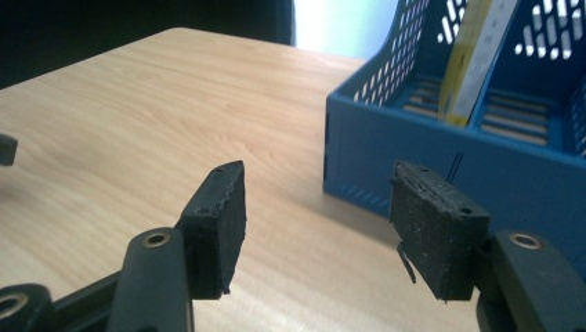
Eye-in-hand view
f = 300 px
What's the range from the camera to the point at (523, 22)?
about 313 millimeters
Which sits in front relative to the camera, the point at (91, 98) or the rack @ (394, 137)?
the rack @ (394, 137)
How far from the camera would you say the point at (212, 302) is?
about 184 millimeters
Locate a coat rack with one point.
not in frame
